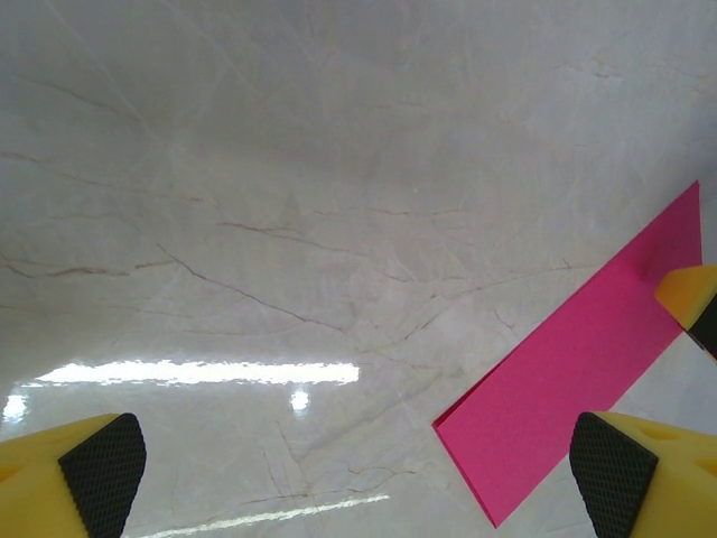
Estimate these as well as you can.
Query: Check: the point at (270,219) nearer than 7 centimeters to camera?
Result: No
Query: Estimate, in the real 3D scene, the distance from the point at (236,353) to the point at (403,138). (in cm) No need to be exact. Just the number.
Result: 9
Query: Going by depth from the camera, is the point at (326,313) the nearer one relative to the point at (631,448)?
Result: No
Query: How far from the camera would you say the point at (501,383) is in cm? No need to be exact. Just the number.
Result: 20
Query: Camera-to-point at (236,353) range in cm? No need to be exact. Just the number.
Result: 13
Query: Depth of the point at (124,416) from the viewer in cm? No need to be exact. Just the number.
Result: 9
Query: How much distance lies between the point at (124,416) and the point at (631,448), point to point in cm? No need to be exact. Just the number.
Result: 9
